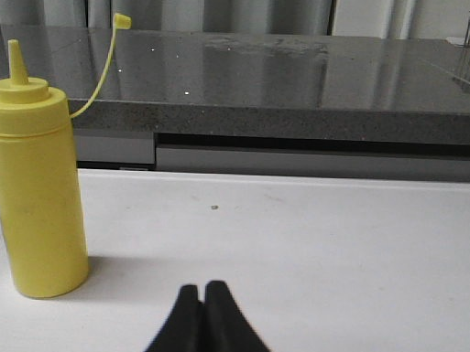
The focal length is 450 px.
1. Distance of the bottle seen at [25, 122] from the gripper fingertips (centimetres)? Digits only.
23.8
